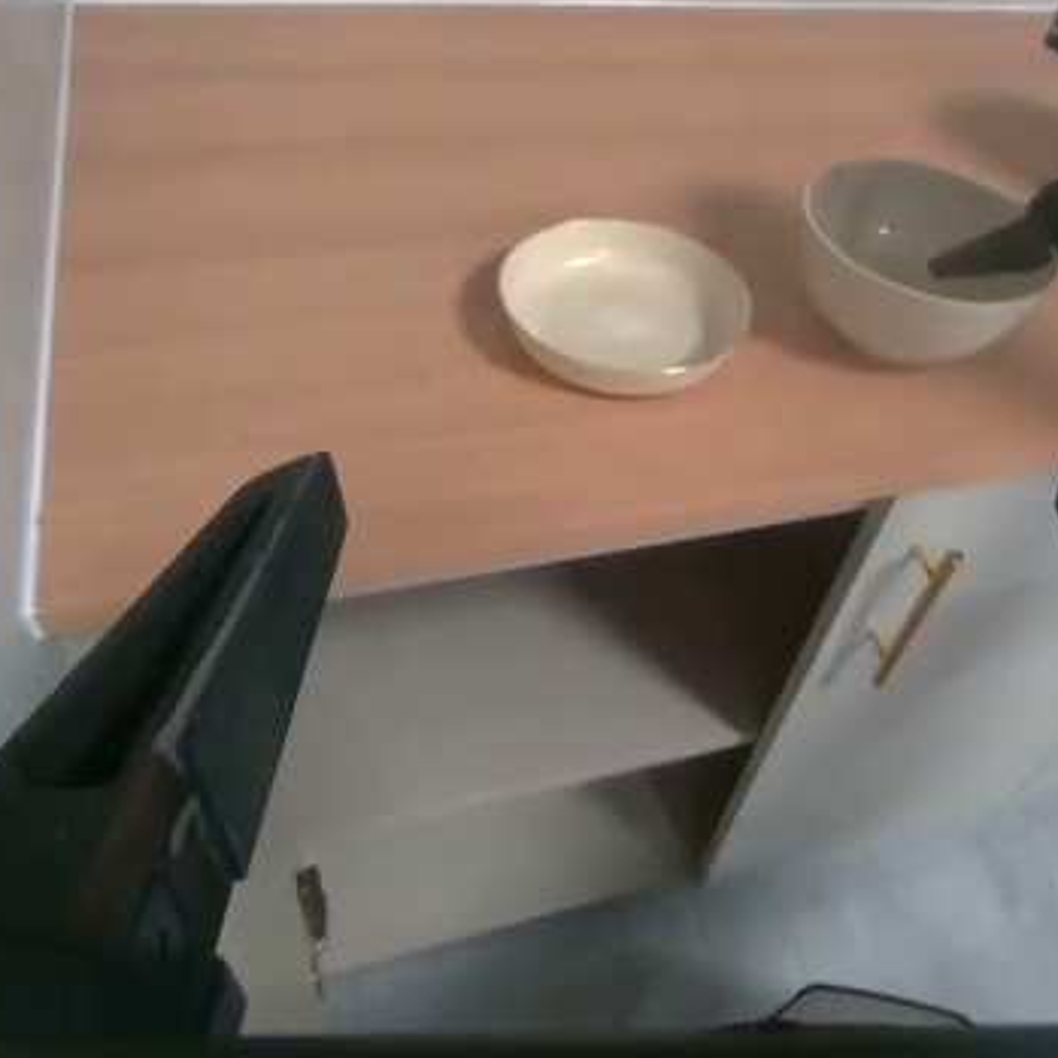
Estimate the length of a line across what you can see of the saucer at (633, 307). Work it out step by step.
Physical span ≈ 14.1 cm
Endpoints: (501, 307), (750, 307)
Apparent span = 750 − 501 = 249 px
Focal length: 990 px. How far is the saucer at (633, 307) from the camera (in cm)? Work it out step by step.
Depth = focal length × physical span / apparent span = 990 × 14.1 / 249 = 56.1 cm
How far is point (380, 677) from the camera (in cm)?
80.5
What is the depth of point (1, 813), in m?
0.074
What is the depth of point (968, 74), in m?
0.853
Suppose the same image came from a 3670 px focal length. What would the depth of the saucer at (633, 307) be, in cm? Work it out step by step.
Depth = focal length × physical span / apparent span = 3670 × 14.1 / 249 = 207.8 cm
